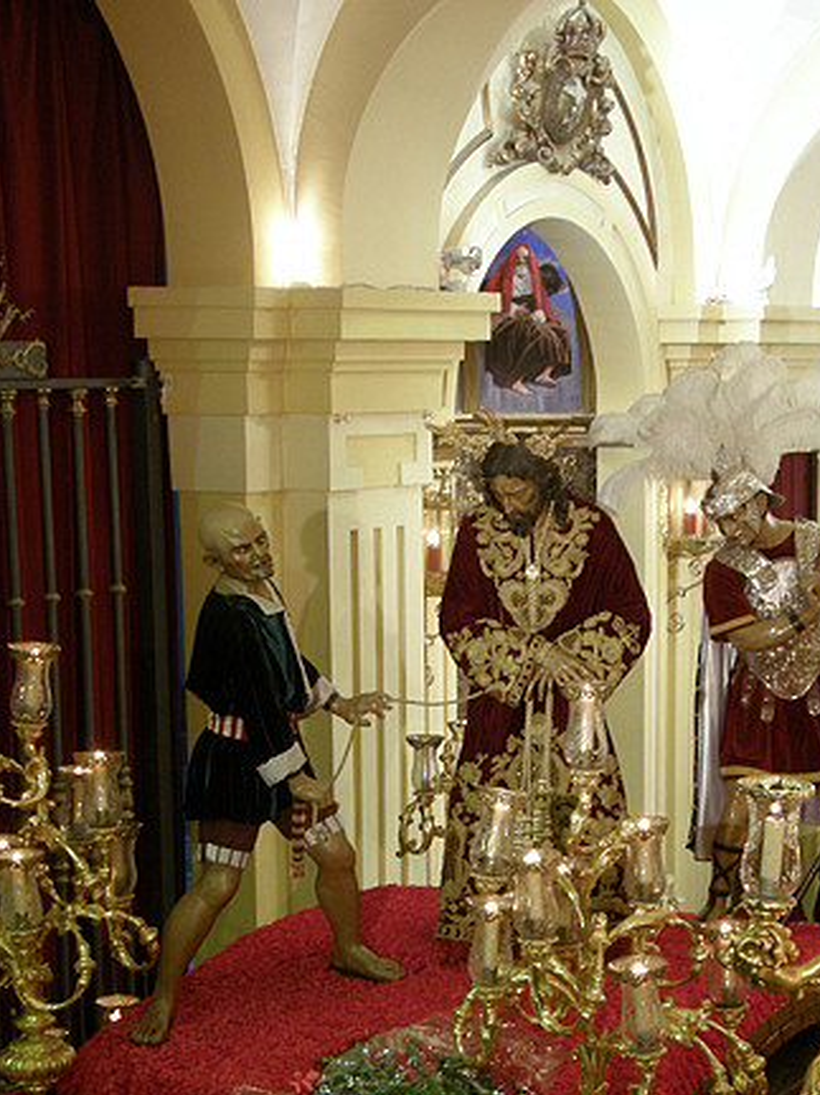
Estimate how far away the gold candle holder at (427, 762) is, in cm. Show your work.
Opposite edges: (424, 733), (424, 797)
Physical span ≈ 20.5 cm
Span in pixels = 797 - 733 = 64 px
Focal length ≈ 2160 px
Distance from the camera = focal length · physical span / span in pixels = 2160 · 20.5 / 64 = 691.9 cm
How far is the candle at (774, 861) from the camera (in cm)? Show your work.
Opposite edges: (775, 816), (769, 898)
Physical span ≈ 14.8 cm
Span in pixels = √((775 - 769)² + (898 - 816)²) = 82 px
Distance from the camera = focal length · physical span / span in pixels = 2160 · 14.8 / 82 = 389.9 cm
